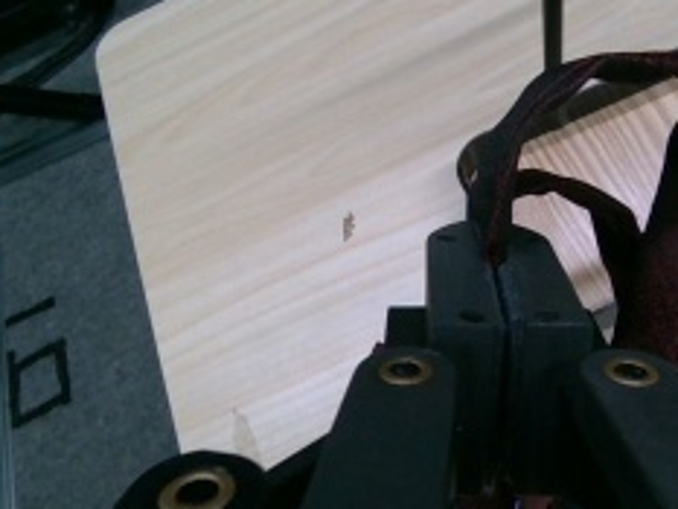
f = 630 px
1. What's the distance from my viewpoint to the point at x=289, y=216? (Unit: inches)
I'd estimate 13.3 in.
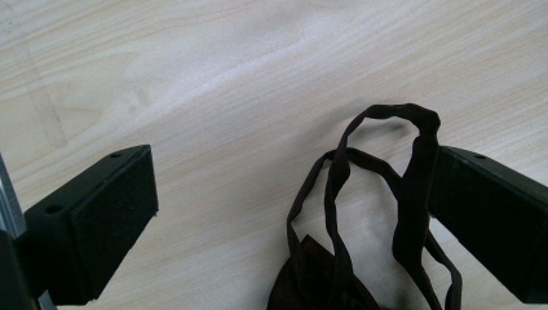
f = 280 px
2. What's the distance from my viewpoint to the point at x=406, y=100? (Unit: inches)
I'd estimate 5.6 in.
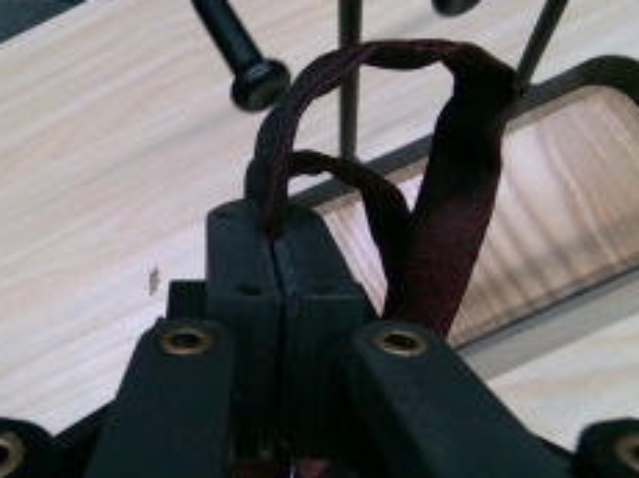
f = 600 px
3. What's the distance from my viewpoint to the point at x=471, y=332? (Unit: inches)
I'd estimate 11.2 in.
